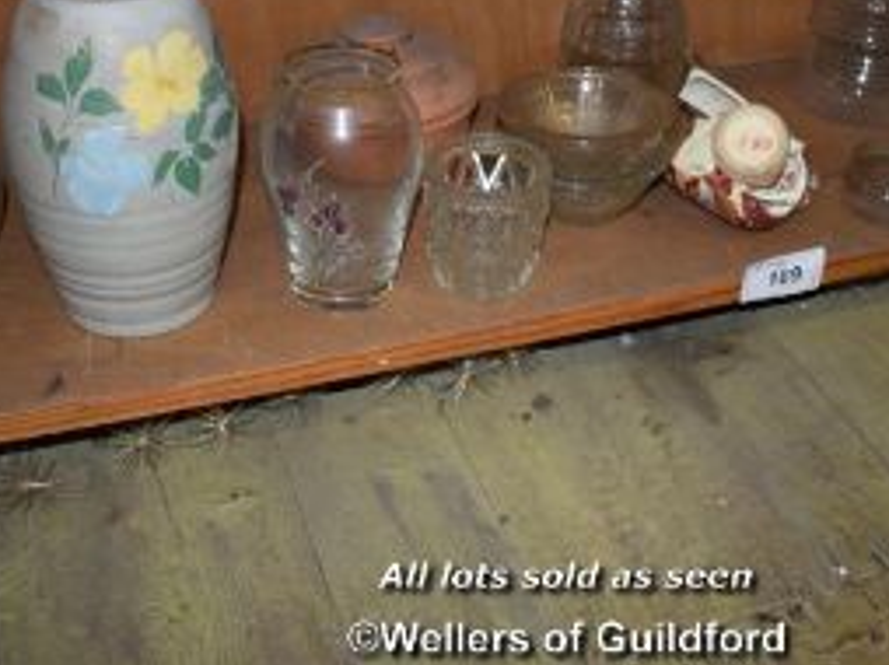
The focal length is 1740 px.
<question>Set the gripper width for the etched glass vase at (341, 173): how wide is it?</question>
<answer>102 mm.</answer>
<question>How long is the etched glass vase at (341, 173) from one end to the other?</question>
<answer>164 mm.</answer>
